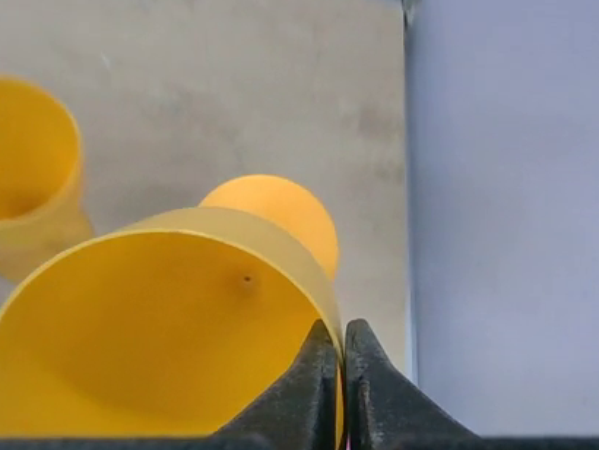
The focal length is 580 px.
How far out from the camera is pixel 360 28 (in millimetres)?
603

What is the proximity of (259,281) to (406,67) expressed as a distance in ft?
1.590

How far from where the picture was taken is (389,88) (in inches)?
23.21

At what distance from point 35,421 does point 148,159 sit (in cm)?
37.2

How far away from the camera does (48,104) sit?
0.325 metres

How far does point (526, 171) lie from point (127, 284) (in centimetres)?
34.6

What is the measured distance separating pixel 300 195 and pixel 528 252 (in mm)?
217

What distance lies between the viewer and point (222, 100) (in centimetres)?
53.4

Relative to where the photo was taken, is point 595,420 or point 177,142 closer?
point 595,420

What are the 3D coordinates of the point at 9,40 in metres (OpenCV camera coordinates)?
(-0.237, -0.151, 0.497)

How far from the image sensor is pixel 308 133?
548 mm

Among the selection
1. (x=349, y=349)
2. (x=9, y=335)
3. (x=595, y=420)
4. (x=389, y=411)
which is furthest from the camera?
(x=595, y=420)

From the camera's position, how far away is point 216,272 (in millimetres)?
190

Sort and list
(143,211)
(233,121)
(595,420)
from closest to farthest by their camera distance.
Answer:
(595,420), (143,211), (233,121)

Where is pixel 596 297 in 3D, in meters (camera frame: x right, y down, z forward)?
(0.186, 0.045, 0.343)

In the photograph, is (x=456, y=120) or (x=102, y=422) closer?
(x=102, y=422)

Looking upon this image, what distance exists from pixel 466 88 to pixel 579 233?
21.3cm

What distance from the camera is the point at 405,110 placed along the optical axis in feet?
1.960

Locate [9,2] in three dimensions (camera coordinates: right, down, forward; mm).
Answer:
(-241, -185, 507)

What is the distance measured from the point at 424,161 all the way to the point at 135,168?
0.275 meters

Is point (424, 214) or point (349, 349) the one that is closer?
point (349, 349)

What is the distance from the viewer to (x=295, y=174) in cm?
53.1

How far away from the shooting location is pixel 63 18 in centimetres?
51.6
